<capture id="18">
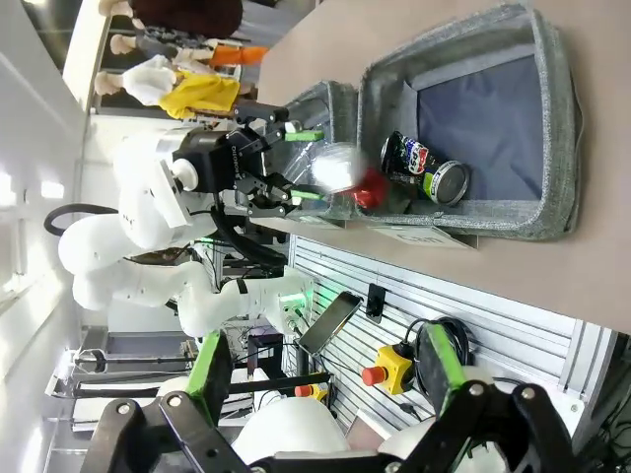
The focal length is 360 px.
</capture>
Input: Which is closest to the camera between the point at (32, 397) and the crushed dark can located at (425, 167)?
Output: The crushed dark can located at (425, 167).
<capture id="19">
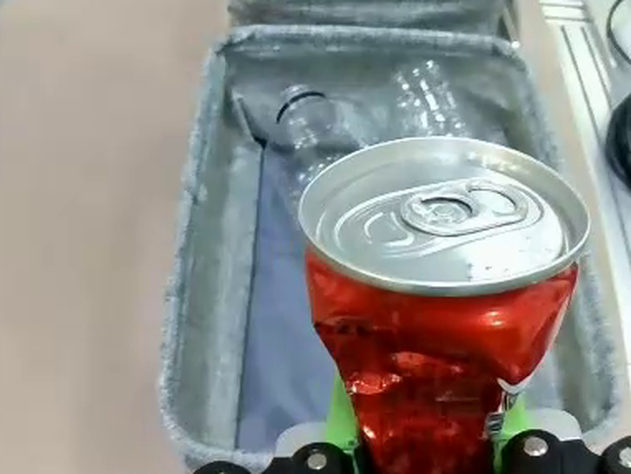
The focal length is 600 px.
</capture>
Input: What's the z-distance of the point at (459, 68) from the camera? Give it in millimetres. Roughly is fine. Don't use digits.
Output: Four hundred eighteen millimetres.
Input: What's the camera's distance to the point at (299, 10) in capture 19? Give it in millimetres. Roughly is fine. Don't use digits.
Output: Four hundred forty-one millimetres.
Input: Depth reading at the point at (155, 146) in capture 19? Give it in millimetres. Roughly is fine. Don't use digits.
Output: Four hundred seventy-one millimetres.
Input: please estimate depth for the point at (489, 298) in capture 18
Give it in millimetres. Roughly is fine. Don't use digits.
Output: Five hundred twenty-five millimetres.
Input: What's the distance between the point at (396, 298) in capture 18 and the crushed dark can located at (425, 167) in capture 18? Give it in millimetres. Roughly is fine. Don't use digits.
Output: Three hundred ninety-four millimetres.
